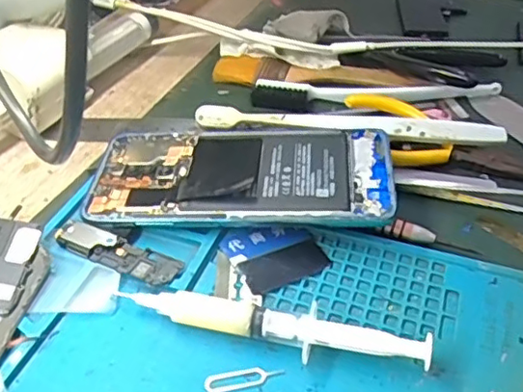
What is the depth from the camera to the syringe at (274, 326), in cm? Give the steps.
Edge pixels: (152, 310), (433, 334)
Actual span across the line of sight ≈ 12.2 cm
Apparent span = sqrt((433 - 152)^2 + (334 - 310)^2) = 282 px
Focal length ≈ 610 px
Distance from the camera = focal length * actual span / apparent span = 610 * 12.2 / 282 = 26.4 cm
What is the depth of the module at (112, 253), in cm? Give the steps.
Edge pixels: (58, 229), (176, 278)
Actual span across the line of sight ≈ 6.3 cm
Apparent span = sqrt((176 - 58)^2 + (278 - 229)^2) = 128 px
Distance from the camera = focal length * actual span / apparent span = 610 * 6.3 / 128 = 30.0 cm
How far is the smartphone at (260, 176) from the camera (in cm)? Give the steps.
Edge pixels: (93, 180), (395, 182)
Actual span across the line of sight ≈ 16.5 cm
Apparent span = sqrt((395 - 93)^2 + (182 - 180)^2) = 302 px
Distance from the camera = focal length * actual span / apparent span = 610 * 16.5 / 302 = 33.3 cm
